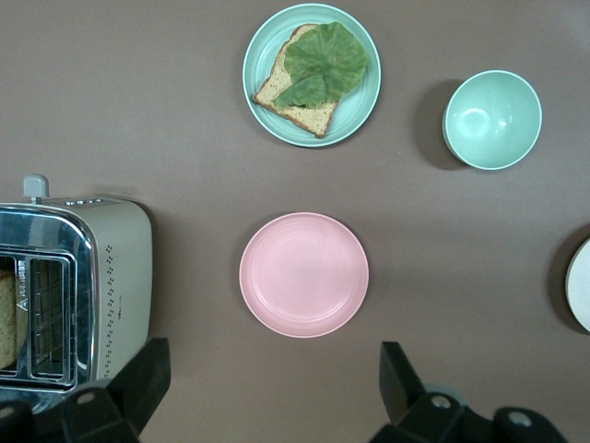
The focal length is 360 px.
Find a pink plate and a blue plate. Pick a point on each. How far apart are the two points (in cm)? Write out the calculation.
Pink plate: pixel (304, 268), depth ≈ 57.0 cm
Blue plate: pixel (353, 110), depth ≈ 53.2 cm
Gap across the image ≈ 25.0 cm
Depth gap = 57.0 − 53.2 = 3.8 cm
Distance = √(gap across the image² + depth gap²) = √(25.0² + 3.8²) = 25.3 cm
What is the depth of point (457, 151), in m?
0.52
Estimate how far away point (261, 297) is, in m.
0.57
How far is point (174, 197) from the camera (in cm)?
55.6
